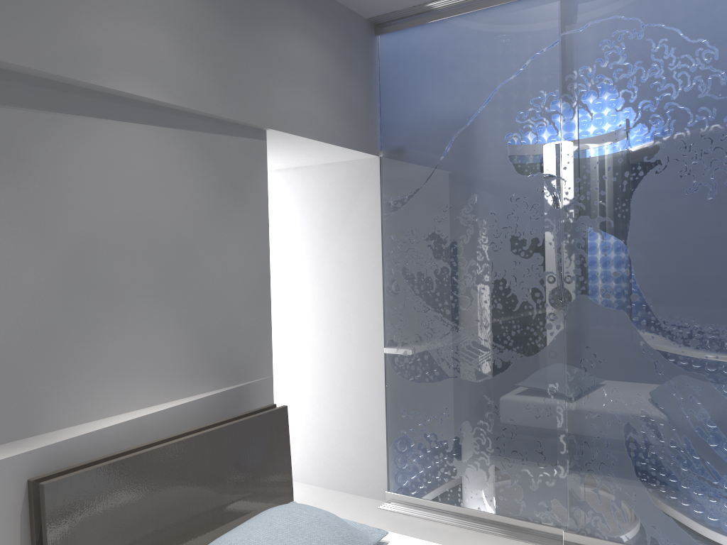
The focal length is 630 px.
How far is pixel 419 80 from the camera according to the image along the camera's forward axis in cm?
343

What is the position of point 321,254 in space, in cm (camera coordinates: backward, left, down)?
(-386, 25, -11)

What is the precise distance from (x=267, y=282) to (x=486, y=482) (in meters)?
1.58

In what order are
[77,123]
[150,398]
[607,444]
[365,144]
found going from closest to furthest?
1. [77,123]
2. [150,398]
3. [607,444]
4. [365,144]

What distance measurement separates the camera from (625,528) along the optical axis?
2.90 m

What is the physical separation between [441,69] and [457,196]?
69 centimetres

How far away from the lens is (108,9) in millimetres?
2080

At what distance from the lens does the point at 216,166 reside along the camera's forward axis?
100 inches

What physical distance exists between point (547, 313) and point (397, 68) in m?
1.57

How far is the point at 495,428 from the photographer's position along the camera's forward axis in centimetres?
325

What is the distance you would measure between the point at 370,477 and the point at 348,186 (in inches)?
67.9

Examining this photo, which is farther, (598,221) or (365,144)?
(365,144)

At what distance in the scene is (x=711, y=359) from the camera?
8.81 ft

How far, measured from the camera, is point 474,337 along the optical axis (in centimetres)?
330

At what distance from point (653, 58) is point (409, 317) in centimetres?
174

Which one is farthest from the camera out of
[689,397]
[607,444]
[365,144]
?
[365,144]

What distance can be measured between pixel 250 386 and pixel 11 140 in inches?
52.0

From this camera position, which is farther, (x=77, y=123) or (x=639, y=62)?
(x=639, y=62)

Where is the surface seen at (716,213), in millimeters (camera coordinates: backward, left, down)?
(-2657, -1491, -250)

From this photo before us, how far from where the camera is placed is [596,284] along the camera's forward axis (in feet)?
9.63

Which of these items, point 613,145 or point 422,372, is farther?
point 422,372

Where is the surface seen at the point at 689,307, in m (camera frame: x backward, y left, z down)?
(-2.73, -1.41, 0.15)

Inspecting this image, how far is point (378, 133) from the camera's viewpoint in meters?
3.61
